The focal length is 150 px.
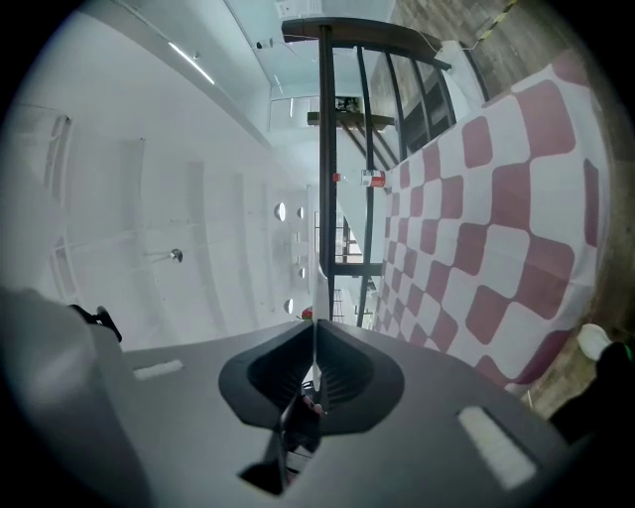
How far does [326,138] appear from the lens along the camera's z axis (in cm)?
62.5

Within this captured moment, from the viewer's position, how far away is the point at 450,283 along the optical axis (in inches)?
9.76

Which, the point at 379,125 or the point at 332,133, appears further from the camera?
the point at 379,125

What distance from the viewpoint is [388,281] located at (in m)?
0.588

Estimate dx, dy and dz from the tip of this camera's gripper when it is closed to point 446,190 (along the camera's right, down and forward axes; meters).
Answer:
(0.283, -0.180, 0.147)

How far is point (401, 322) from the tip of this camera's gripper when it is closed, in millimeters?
488

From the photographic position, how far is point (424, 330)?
318mm

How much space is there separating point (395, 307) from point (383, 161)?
2175 mm

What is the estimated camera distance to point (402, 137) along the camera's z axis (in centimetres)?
62.1

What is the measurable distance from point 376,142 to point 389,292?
227.3 centimetres

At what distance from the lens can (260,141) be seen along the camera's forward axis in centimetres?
230.5

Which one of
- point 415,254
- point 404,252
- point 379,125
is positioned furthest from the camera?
point 379,125

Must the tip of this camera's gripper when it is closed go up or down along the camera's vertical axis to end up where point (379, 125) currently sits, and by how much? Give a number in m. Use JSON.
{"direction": "up", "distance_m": 1.945}

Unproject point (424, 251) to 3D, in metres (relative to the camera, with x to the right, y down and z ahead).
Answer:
(0.281, 0.004, 0.353)

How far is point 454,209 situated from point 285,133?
3.800m

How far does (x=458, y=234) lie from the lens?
23.0 centimetres

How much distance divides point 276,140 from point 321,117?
10.162 ft

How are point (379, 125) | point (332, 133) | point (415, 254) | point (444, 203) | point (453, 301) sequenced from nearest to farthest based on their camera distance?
point (453, 301) → point (444, 203) → point (415, 254) → point (332, 133) → point (379, 125)

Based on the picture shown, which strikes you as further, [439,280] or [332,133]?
[332,133]

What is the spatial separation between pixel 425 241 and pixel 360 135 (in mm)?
2334

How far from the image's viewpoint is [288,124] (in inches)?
118.13

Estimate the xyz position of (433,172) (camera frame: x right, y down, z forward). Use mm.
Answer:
(279, -190, 291)

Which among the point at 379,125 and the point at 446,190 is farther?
the point at 379,125

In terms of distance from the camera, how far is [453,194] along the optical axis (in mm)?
234

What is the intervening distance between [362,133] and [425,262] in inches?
94.43

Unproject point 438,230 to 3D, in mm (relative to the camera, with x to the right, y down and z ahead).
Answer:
(277, -45, 294)
